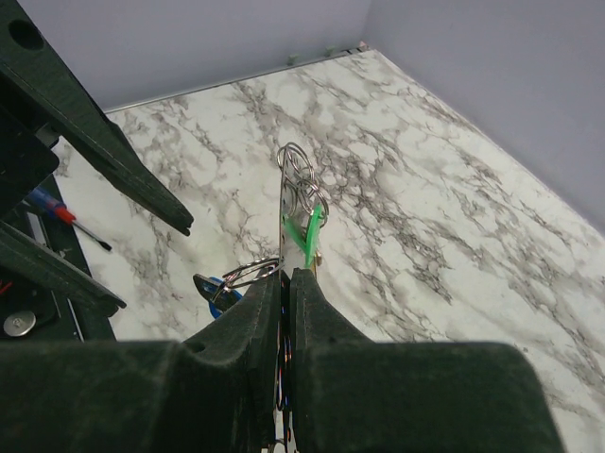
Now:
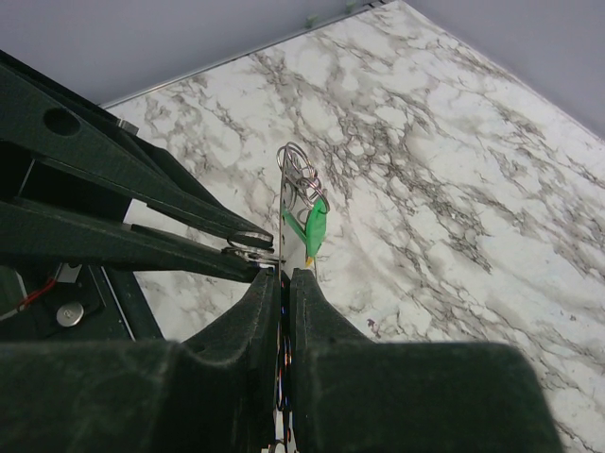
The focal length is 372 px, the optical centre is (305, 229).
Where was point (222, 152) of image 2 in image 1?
[198, 171]
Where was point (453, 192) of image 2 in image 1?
[418, 225]
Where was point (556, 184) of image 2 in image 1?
[510, 225]
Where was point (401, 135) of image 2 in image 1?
[372, 170]
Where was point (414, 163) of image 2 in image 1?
[383, 196]
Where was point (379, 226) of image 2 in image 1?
[348, 253]
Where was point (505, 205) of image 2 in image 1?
[465, 241]
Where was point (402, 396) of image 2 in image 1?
on the gripper
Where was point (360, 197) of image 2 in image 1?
[331, 225]
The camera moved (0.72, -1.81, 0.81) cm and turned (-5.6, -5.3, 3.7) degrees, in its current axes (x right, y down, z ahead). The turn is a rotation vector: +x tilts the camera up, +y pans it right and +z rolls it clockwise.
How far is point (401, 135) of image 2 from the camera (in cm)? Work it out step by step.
In image 1: (372, 170)
Lens distortion: small
Corrected for the turn = (372, 170) rotated by (5.6, 5.3, -3.7) degrees = (405, 125)
Shift in y = 125 - 135 = -10 px
Pixels from centre = 125 - 229 = -104 px
Depth = (focal length · move down - pixels from centre · move ahead) / shift = (372 · (-1.81) - (-104) · 0.81) / (-10) = (-673.32 - (-84.24)) / (-10) = -589.08 / (-10) = 58.9 cm
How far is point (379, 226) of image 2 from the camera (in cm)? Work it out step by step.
In image 1: (348, 253)
Lens distortion: small
Corrected for the turn = (348, 253) rotated by (5.6, 5.3, -3.7) degrees = (384, 213)
Shift in y = 213 - 226 = -13 px
Pixels from centre = 213 - 229 = -16 px
Depth = (focal length · move down - pixels from centre · move ahead) / shift = (372 · (-1.81) - (-16) · 0.81) / (-13) = (-673.32 - (-12.96)) / (-13) = -660.36 / (-13) = 50.8 cm
